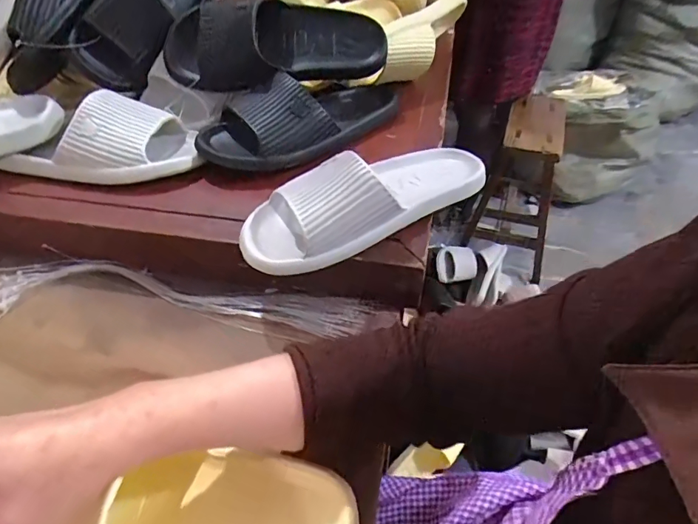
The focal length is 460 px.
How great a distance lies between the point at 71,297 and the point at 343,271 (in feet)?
0.969

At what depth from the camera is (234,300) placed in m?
0.481

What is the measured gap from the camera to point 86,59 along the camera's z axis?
0.578 m

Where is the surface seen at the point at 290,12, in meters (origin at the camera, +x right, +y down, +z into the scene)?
(-0.070, -0.298, 0.550)

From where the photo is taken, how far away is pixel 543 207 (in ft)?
6.147

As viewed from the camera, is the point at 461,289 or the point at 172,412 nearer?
the point at 172,412

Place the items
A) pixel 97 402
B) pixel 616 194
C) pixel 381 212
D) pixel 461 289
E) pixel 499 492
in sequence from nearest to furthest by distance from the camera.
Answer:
pixel 97 402
pixel 381 212
pixel 499 492
pixel 461 289
pixel 616 194

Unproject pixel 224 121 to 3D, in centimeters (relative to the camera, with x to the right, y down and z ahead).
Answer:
(-15.3, -17.3, 56.4)

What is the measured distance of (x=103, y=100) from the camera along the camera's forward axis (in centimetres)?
53.2

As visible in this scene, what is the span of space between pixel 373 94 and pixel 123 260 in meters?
0.408

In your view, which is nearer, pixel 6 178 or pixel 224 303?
pixel 224 303

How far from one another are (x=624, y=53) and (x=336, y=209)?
226.8cm

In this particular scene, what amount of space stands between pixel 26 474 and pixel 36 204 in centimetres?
37.2

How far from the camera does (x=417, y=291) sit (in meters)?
0.461

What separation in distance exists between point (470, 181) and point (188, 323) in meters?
0.327

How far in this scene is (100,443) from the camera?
0.253 m

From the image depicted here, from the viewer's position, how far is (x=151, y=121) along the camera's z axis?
0.537 meters

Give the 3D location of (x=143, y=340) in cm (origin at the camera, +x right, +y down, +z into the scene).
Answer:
(-20.3, 7.8, 45.4)

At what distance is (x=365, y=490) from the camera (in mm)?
342

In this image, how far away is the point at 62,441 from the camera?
24.4 centimetres

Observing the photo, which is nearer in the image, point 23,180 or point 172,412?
point 172,412

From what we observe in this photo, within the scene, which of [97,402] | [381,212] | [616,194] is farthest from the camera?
[616,194]

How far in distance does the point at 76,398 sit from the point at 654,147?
2197 millimetres
